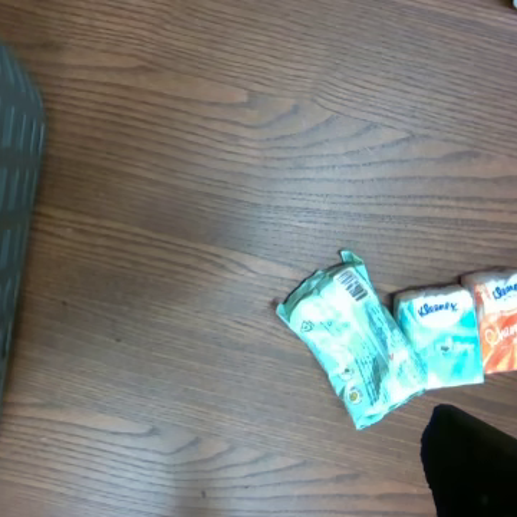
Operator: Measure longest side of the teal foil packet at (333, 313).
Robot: 4.6 inches
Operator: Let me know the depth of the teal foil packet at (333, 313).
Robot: 14.1 inches
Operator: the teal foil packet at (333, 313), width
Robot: 2.5 inches
